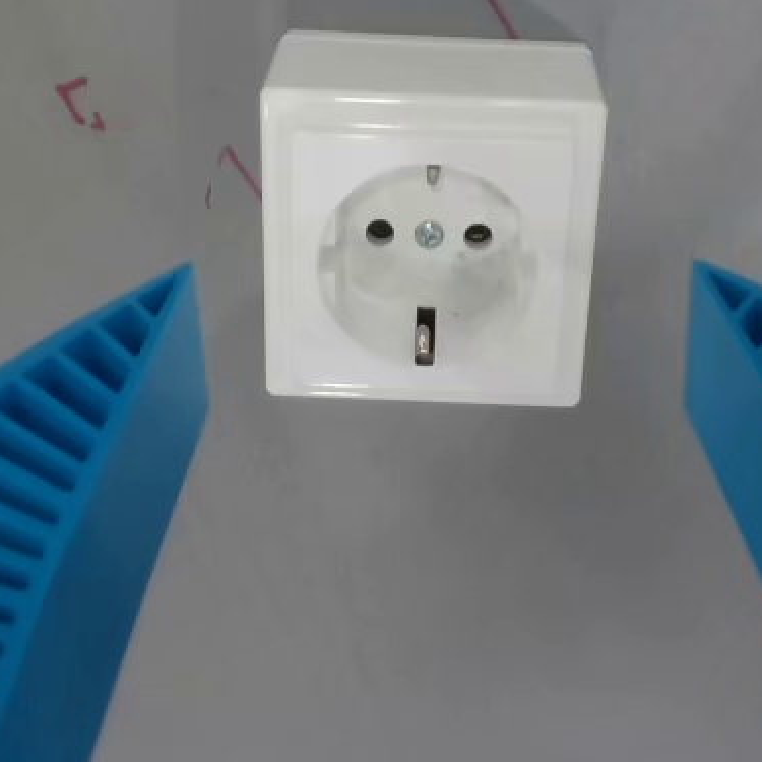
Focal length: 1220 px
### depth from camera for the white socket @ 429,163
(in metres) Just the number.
0.212

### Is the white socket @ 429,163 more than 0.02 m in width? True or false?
true

